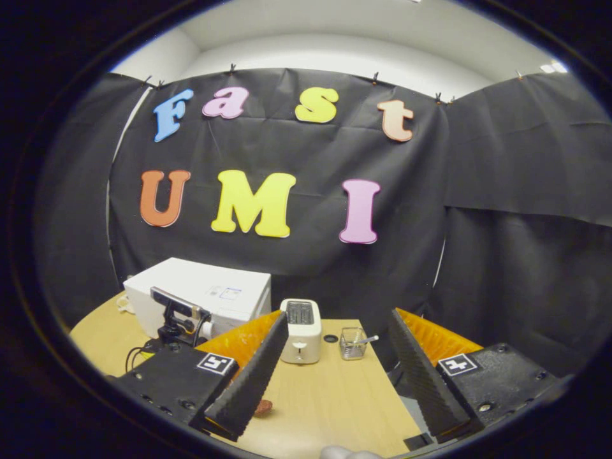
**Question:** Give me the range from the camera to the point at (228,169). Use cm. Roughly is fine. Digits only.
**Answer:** 84

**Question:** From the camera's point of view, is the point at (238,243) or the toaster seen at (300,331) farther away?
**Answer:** point at (238,243)

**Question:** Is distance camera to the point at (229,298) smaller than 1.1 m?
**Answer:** yes

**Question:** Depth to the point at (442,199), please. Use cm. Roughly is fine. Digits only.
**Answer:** 84

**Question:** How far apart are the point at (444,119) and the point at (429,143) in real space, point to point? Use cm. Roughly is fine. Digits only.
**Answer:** 23

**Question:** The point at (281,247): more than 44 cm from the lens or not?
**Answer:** yes

